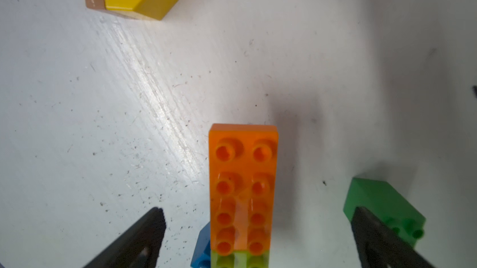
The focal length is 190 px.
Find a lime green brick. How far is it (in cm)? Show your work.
Location: (239, 265)
Edge pixels: (211, 265), (268, 265)
Size in the image = 268 - 211 = 57 px
Physical size ~ 3.1 cm
Depth = focal length * physical size / size in the image = 190 * 3.1 / 57 = 10.3 cm
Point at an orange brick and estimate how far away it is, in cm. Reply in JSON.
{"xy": [242, 175], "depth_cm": 9.1}
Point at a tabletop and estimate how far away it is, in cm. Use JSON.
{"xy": [101, 115], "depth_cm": 13.9}
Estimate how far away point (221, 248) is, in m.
0.100
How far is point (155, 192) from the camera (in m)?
0.157
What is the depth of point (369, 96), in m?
0.143
